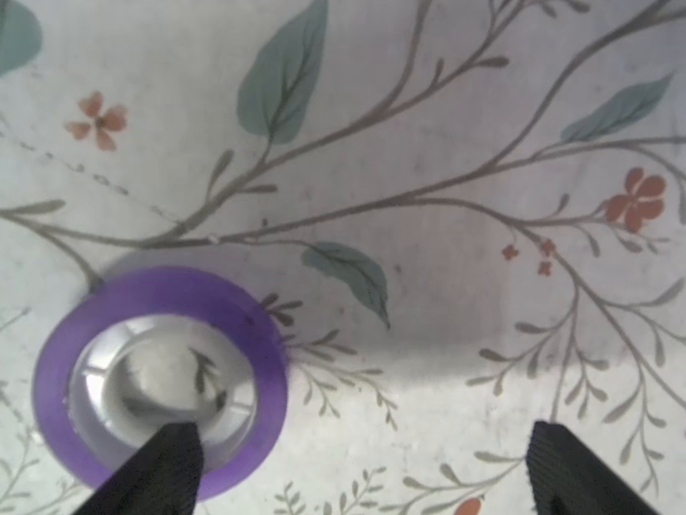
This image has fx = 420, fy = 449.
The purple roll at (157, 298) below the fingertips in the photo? no
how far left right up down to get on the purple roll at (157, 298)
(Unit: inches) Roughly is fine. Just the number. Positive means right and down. -2, -1
